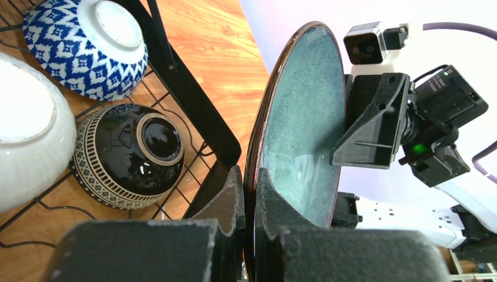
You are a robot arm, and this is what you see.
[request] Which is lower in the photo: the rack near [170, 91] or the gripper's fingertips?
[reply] The gripper's fingertips
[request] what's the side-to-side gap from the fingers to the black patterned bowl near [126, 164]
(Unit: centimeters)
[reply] Left by 10.9 centimeters
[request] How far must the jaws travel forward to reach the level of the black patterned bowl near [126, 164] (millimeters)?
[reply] About 43 millimeters
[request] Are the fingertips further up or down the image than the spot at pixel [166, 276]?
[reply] Up
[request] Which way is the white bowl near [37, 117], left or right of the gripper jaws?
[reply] Left
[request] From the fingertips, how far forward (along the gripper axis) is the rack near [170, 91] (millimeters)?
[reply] About 206 millimeters
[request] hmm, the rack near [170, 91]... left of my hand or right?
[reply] Left
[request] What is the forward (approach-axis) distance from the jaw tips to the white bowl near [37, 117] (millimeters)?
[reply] About 31 millimeters
